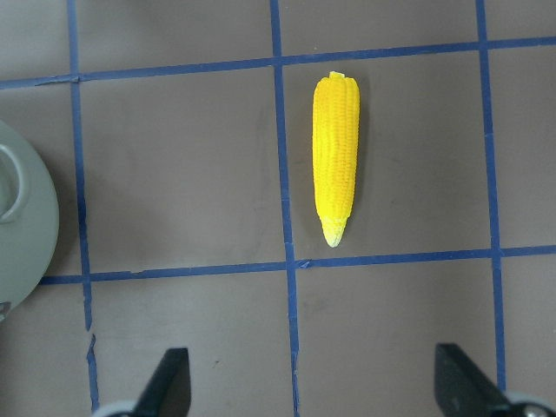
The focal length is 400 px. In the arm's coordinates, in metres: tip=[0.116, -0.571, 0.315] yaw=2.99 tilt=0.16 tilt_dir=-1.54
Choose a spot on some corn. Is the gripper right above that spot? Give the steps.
Corn: at (336, 91)
Going straight down, the gripper lands at: (301, 273)
Gap right in the image ≈ 0.041 m
Gap up in the image ≈ 0.192 m
Image right, in the arm's axes = (cos(yaw), sin(yaw)) = (cos(2.99), sin(2.99)) = (-0.989, 0.151)
Image up, in the arm's axes = (-sin(yaw), cos(yaw)) = (-0.151, -0.989)
Move = gap right × image right + gap up × image up = 0.041 × (-0.989, 0.151) + 0.192 × (-0.151, -0.989) = (-0.070, -0.184) m
Target = tip + move = (0.116, -0.571) + (-0.070, -0.184) = (0.046, -0.755) m
Length of the move = √((-0.070)² + (-0.184)²) = 0.197 m
Lined up (within 0.02 m)? 0.197 ≥ 0.02, so no
